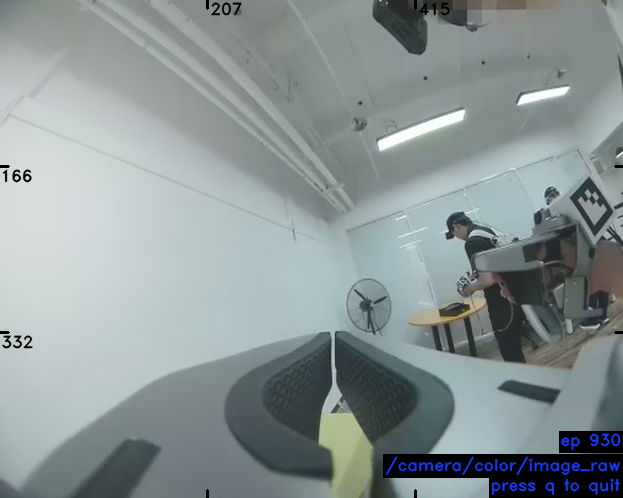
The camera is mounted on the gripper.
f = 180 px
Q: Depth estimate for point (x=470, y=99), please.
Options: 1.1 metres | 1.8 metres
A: 1.8 metres
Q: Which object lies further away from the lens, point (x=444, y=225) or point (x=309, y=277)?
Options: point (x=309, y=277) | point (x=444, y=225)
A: point (x=444, y=225)
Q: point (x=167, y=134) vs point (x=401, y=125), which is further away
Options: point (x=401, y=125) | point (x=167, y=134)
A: point (x=401, y=125)
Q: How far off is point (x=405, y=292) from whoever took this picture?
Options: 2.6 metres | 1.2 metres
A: 2.6 metres
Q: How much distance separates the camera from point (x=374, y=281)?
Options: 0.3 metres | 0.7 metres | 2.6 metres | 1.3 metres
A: 2.6 metres
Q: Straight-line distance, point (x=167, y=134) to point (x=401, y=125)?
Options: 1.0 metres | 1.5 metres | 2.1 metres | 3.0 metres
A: 3.0 metres
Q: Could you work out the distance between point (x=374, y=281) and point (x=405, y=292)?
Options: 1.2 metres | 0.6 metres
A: 0.6 metres
